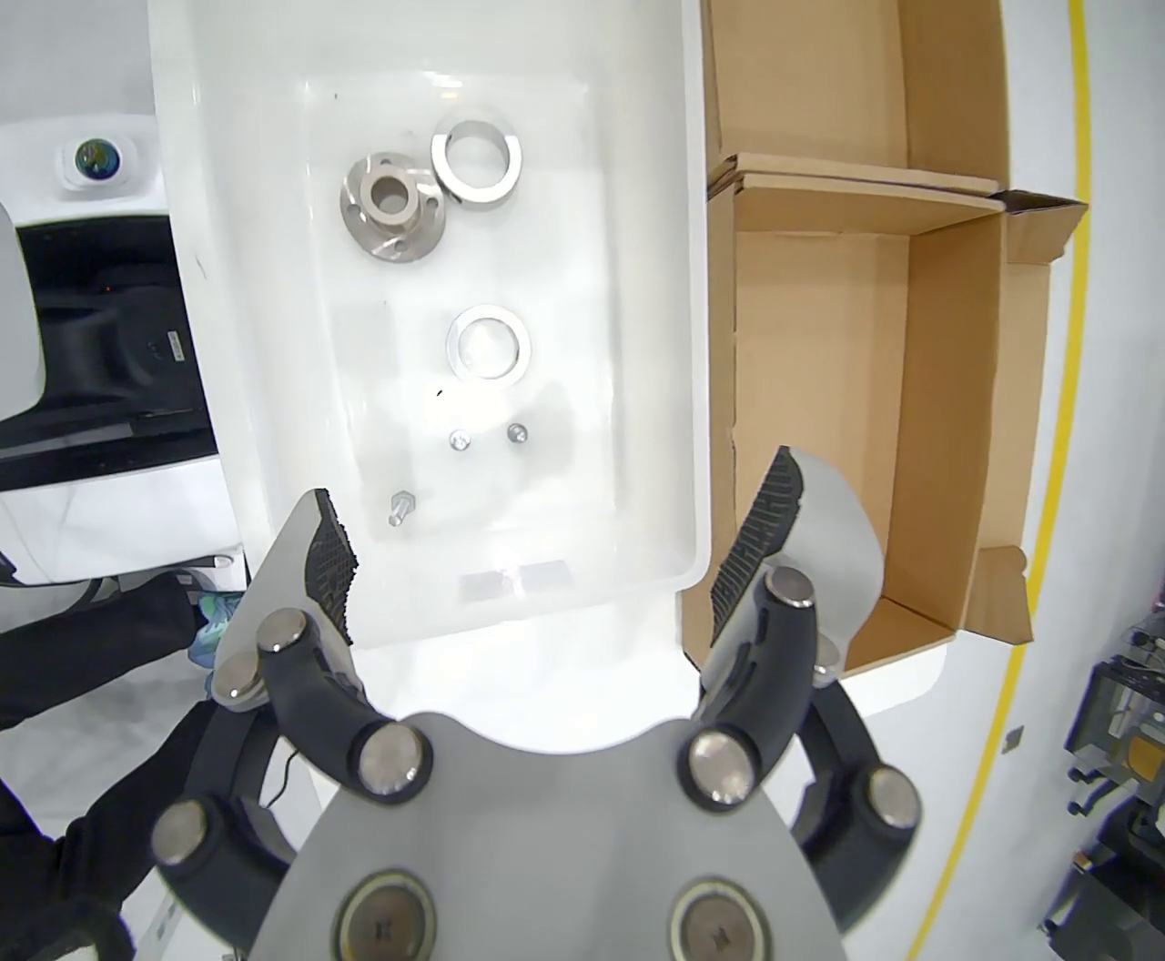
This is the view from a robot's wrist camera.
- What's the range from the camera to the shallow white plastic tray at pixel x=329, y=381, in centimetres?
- Approx. 25.9cm.
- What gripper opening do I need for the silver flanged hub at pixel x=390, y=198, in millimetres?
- Approx. 54mm.
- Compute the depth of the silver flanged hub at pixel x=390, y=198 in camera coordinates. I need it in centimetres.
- Approx. 22.9cm.
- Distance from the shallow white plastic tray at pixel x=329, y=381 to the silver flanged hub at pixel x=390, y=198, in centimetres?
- Approx. 10.8cm.
